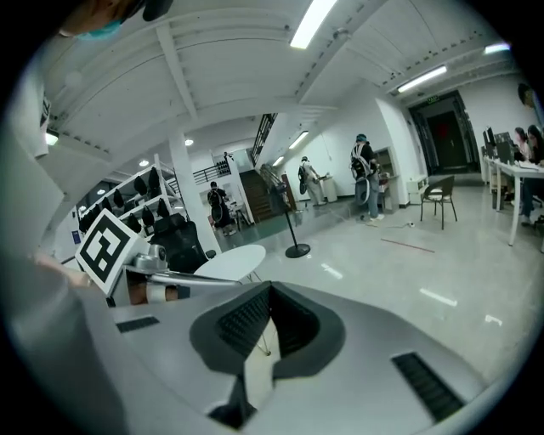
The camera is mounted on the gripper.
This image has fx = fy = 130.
Taking depth into account, what's the distance between the round desk at (x=230, y=262) and the surface at (x=344, y=279)? Answer: 1.06 m
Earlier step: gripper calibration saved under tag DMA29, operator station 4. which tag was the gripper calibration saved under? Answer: DMA29
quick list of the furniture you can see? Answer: White round table, chairs, long white desk, shelving rack.
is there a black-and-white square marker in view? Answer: Yes, on the left.
Please tell me the depth of the round desk at (x=230, y=262) as seen from the camera. Answer: 0.74 m
Depth to the surface at (x=344, y=279), please. Answer: 1.10 m
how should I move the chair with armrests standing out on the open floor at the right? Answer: Grip it firmly by the backrest or an armrest and lift it slightly so the legs don't scrape the floor.
How far away from the viewer does the surface at (x=276, y=262) sit? Answer: 1.87 m
